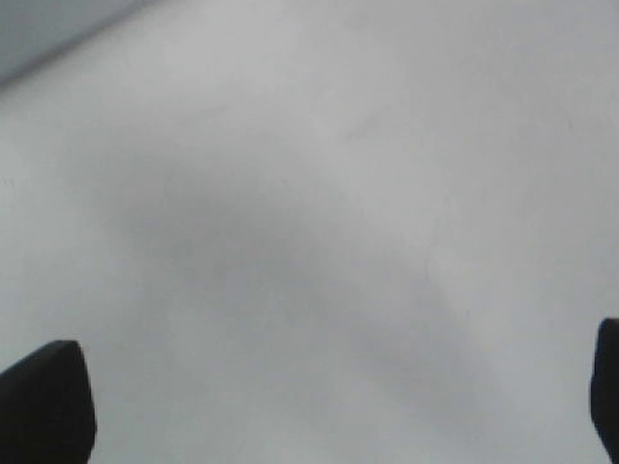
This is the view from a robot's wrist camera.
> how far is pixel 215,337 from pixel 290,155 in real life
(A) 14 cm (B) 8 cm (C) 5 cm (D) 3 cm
(B)
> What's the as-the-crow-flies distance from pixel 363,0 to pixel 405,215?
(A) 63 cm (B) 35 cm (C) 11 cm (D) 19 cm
(C)
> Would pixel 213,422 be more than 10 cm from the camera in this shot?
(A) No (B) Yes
(B)
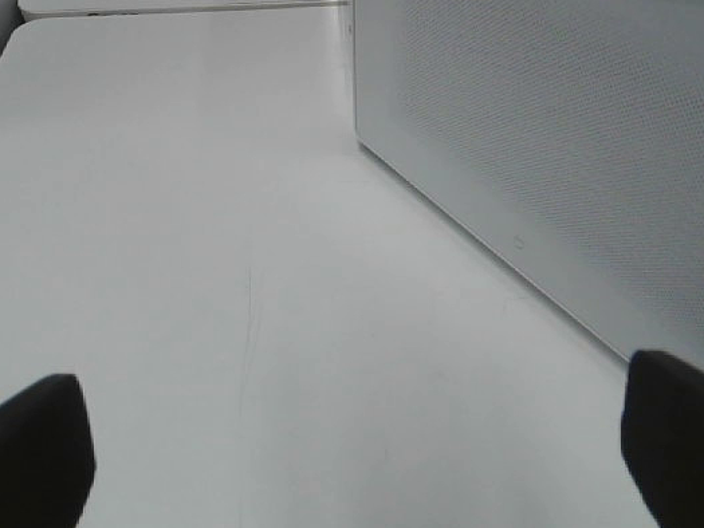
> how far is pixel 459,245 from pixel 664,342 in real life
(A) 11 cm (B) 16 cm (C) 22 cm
(B)
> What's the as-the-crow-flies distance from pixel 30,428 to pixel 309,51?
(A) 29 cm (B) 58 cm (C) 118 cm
(B)
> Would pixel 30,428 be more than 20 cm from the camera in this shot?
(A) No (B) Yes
(A)
